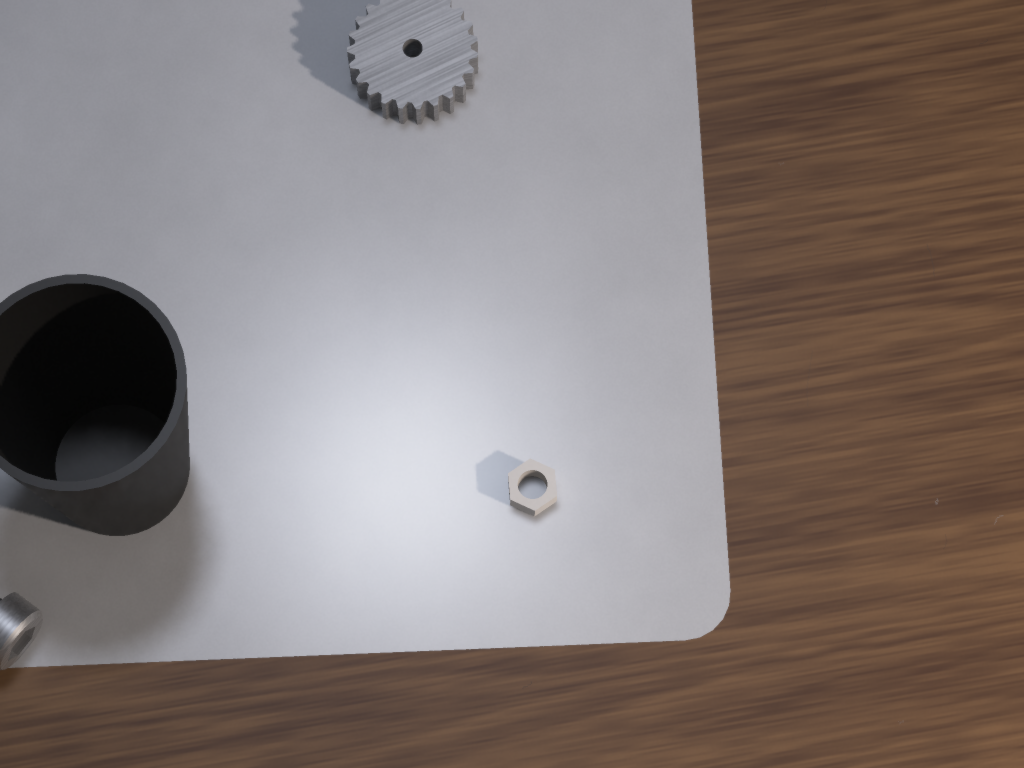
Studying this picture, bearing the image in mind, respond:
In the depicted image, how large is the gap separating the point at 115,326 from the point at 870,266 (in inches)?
10.59

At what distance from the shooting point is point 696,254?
96.0 cm

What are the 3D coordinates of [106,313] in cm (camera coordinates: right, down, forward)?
(-12.9, -2.2, 86.4)

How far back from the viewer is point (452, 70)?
96.3 centimetres

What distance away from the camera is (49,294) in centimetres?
84.8

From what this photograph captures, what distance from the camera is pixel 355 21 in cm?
96.9

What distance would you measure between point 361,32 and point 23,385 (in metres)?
0.183

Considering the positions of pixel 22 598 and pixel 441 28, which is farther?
pixel 441 28

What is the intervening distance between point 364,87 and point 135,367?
0.139 metres

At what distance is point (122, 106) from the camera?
3.196 ft

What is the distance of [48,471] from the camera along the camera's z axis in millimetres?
921

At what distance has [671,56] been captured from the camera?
98.1cm

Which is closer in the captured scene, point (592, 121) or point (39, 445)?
point (39, 445)

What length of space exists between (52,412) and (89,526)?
0.134ft

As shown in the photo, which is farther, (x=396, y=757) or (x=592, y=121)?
(x=592, y=121)

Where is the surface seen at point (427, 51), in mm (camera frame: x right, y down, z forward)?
(-30, -118, 965)

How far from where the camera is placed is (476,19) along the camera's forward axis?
98.4cm
